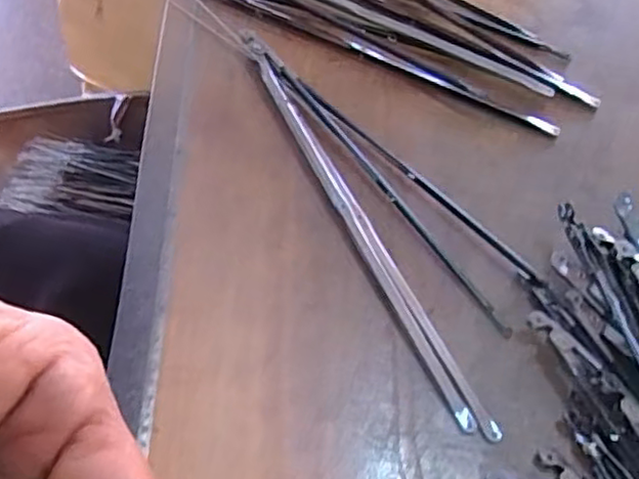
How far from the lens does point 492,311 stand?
0.244 metres

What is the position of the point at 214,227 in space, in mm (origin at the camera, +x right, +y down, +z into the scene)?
(-40, -5, 261)

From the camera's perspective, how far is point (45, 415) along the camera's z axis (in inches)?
5.98

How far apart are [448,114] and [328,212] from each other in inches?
2.97

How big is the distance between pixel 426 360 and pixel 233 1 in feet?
0.639

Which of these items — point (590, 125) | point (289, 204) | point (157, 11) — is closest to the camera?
point (289, 204)

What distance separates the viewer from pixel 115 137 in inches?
38.75

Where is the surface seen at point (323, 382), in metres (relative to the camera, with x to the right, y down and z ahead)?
(0.001, 0.049, 0.231)

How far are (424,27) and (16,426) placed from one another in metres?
0.243

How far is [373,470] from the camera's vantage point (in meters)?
0.215

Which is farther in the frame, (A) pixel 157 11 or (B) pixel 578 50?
(A) pixel 157 11

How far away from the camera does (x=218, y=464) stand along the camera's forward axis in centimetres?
21.4

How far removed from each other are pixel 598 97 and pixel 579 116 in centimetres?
1.5

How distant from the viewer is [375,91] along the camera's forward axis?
0.299m

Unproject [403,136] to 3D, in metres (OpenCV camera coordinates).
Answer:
(0.036, -0.044, 0.290)

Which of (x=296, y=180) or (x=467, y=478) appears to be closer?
(x=467, y=478)

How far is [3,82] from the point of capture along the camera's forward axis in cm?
109.0

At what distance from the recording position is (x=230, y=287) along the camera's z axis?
24.8cm

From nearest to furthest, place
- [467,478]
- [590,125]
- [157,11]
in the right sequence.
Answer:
[467,478]
[590,125]
[157,11]

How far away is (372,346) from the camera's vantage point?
0.237m

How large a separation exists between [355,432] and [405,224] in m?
0.082

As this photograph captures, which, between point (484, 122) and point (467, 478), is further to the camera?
point (484, 122)

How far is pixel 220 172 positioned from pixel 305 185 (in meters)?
0.035
